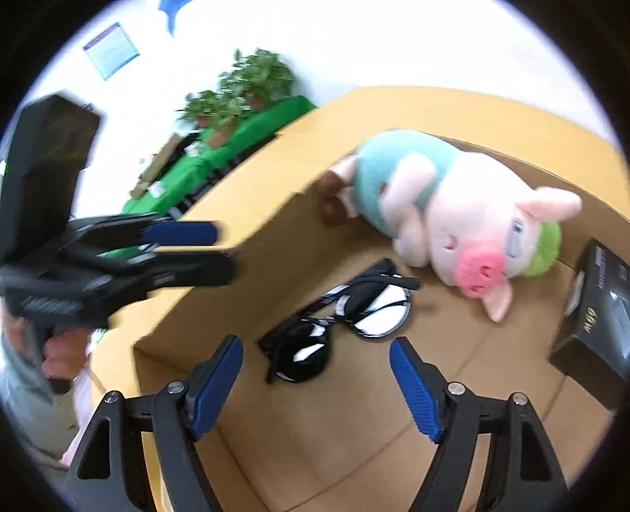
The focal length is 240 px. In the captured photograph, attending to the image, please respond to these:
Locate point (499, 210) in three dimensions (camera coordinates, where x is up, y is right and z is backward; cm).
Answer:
(4.0, 12.1, -12.2)

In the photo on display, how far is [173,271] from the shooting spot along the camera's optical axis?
3.69 inches

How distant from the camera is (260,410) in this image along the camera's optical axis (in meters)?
0.197

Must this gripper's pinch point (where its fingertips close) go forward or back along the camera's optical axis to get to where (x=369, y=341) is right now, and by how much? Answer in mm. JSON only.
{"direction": "forward", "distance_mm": 68}

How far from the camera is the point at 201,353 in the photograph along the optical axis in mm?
204

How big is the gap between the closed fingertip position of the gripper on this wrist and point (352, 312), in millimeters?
80

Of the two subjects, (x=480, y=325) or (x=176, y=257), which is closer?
(x=176, y=257)

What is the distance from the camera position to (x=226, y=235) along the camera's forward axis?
1.338 ft

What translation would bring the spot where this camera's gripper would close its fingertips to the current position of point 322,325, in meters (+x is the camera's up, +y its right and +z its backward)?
(-0.010, 0.005, -0.076)

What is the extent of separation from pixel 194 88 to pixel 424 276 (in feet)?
7.840

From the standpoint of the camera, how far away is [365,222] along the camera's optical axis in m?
0.249

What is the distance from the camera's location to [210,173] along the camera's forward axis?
0.863m

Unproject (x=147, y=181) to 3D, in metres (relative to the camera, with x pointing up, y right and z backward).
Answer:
(0.522, -0.968, -1.080)

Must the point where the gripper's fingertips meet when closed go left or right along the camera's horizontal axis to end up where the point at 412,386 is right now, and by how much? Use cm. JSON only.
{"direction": "right", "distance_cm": 3.7}

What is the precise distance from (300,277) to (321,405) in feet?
0.395

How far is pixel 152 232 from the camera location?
0.135 meters

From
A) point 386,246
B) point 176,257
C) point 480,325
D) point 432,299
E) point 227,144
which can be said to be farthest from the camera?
point 227,144

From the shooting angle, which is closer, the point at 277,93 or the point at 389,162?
the point at 389,162

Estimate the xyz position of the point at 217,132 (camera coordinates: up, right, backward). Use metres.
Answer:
(0.565, -0.395, -0.805)

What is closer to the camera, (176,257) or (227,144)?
(176,257)

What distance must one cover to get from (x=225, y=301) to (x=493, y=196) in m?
0.223

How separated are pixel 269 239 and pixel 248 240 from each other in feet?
0.058

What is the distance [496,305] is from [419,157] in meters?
0.129

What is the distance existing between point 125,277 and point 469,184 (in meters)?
0.203

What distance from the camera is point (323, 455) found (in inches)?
6.09

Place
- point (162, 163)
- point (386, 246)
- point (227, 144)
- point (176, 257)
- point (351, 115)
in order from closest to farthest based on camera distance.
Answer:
point (176, 257)
point (386, 246)
point (351, 115)
point (227, 144)
point (162, 163)

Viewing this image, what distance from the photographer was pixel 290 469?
154mm
